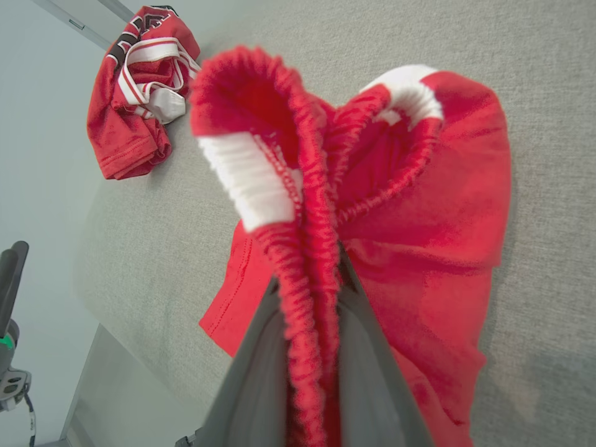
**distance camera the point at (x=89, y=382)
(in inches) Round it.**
33in

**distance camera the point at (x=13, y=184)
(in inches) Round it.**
25in

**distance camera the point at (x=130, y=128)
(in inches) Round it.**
13in

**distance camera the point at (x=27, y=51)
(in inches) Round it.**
24in

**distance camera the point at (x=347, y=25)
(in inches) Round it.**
10in

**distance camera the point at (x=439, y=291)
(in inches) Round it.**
5in

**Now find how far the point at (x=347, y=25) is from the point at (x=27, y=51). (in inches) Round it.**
29in

